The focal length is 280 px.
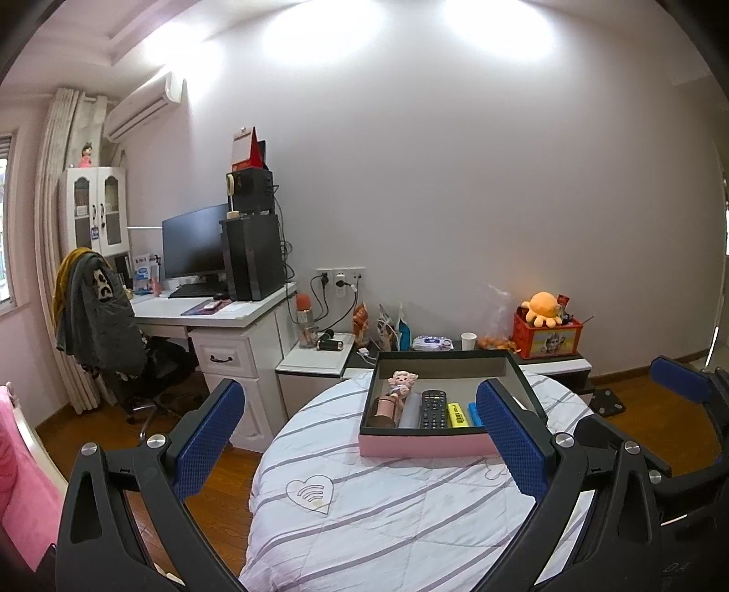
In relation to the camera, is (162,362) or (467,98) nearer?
(467,98)

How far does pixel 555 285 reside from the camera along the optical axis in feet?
3.984

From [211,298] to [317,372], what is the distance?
0.650 meters

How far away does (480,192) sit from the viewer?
118.5cm

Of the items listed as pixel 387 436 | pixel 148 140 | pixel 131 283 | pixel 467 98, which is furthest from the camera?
pixel 131 283

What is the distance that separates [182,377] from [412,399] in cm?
139.0

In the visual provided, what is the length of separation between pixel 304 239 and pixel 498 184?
1.016m

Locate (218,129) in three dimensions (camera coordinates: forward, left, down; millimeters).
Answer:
(1307, 839, -1020)

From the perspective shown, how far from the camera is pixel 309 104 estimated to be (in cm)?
120.1

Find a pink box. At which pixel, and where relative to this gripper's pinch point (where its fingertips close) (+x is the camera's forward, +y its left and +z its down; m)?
(424, 445), offset (0.220, -0.094, 0.171)

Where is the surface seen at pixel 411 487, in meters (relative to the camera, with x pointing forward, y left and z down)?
(0.304, -0.071, 0.248)

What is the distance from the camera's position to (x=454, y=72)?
1028 mm

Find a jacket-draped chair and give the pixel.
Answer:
(100, 319)

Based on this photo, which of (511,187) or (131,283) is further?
(131,283)

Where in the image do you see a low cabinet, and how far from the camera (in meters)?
(560,366), 1.010 meters

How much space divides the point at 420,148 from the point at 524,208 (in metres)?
0.589

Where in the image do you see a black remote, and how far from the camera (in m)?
[432,409], 0.438 m

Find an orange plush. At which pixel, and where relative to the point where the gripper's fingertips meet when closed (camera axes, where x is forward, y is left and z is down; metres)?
(545,310), offset (0.947, -0.856, 0.015)

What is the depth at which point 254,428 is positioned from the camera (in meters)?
1.124

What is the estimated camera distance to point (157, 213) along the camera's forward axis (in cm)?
152.5

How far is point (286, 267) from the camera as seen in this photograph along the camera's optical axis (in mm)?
1464

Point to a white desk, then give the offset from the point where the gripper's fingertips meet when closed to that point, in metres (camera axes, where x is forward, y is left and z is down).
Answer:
[219,319], offset (0.843, 0.525, 0.041)

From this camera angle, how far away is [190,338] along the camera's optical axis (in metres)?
1.038
